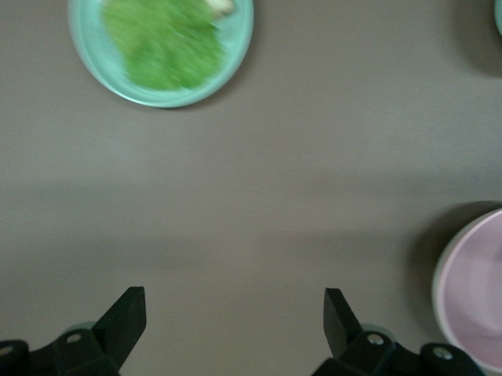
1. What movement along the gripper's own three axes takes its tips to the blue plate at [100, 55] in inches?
To land the fingertips on the blue plate at [100, 55], translate the gripper 6.6 inches to the left, 8.0 inches up and 8.0 inches forward.
